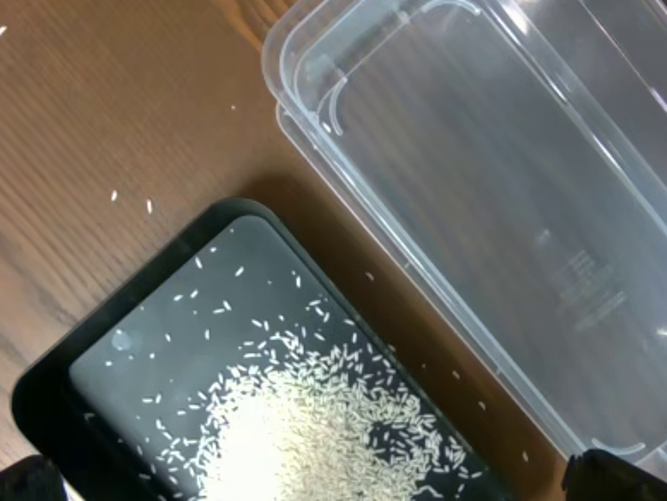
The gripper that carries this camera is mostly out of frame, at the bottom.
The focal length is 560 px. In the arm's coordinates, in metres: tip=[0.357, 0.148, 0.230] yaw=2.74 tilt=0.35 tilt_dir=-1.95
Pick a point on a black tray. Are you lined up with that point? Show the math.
Black tray: at (79, 424)
Going straight down, the gripper lands at: (311, 299)
Offset right in the image ≈ -0.144 m
Offset up in the image ≈ -0.080 m
Image right, in the arm's axes = (cos(yaw), sin(yaw)) = (cos(2.74), sin(2.74)) = (-0.920, 0.391)
Image up, in the arm's axes = (-sin(yaw), cos(yaw)) = (-0.391, -0.920)
Move = offset right × image right + offset up × image up = -0.144 × (-0.920, 0.391) + (-0.080) × (-0.391, -0.920) = (0.164, 0.017) m
Target = tip + move = (0.357, 0.148) + (0.164, 0.017) = (0.521, 0.165) m
Distance to move = √(0.164² + 0.017²) = 0.165 m
Lined up (within 0.02 m)? 0.165 ≥ 0.02, so no
